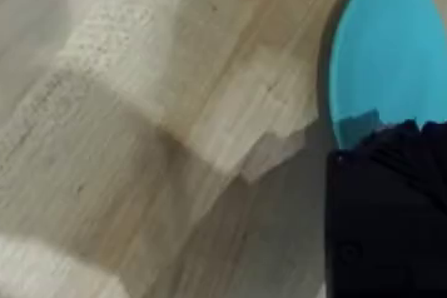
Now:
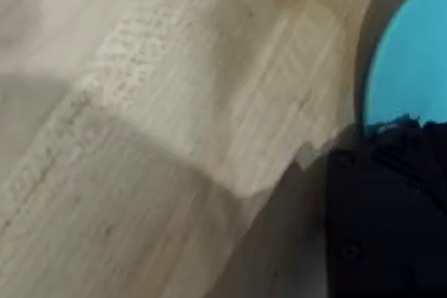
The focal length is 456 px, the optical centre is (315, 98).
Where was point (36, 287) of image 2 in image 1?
[18, 228]
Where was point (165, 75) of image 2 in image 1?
[130, 62]
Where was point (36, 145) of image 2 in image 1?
[15, 117]
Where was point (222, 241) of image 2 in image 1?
[189, 204]
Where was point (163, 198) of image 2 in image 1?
[130, 164]
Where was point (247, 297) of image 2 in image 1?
[215, 254]
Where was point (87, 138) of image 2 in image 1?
[59, 112]
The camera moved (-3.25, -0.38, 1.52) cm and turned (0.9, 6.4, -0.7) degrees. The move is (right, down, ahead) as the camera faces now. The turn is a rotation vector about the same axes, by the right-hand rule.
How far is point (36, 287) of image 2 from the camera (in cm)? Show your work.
Match in image 1: (18, 228)
Lens distortion: small
Without the rotation = (18, 228) rotated by (-0.9, -6.4, 0.7) degrees = (-64, 243)
Parallax in x = -64 - 36 = -100 px
Pixels from centre = -64 - 315 = -379 px
Depth = (focal length * move right - pixels from centre * move ahead) / parallax = (456 * (-3.25) - (-379) * 1.52) / (-100) = (-1482 - (-576.08)) / (-100) = -905.92 / (-100) = 9.1 cm
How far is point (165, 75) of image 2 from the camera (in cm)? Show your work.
Match in image 1: (130, 62)
Lens distortion: small
Without the rotation = (130, 62) rotated by (-0.9, -6.4, 0.7) degrees = (68, 65)
Parallax in x = 68 - 165 = -97 px
Pixels from centre = 68 - 315 = -247 px
Depth = (focal length * move right - pixels from centre * move ahead) / parallax = (456 * (-3.25) - (-247) * 1.52) / (-97) = (-1482 - (-375.44)) / (-97) = -1106.56 / (-97) = 11.4 cm
